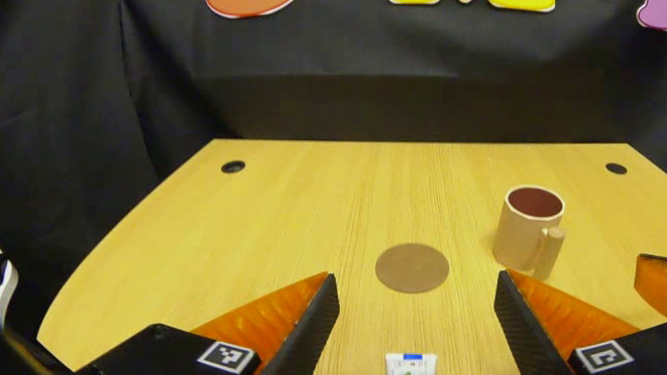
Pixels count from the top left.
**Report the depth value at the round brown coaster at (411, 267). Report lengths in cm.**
36.4

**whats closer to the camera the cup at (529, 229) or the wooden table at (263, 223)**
cup

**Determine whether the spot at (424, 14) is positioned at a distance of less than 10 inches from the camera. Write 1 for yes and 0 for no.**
0

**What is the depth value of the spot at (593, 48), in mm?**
423

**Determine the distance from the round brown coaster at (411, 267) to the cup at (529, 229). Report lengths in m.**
0.146

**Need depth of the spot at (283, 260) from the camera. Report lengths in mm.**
398

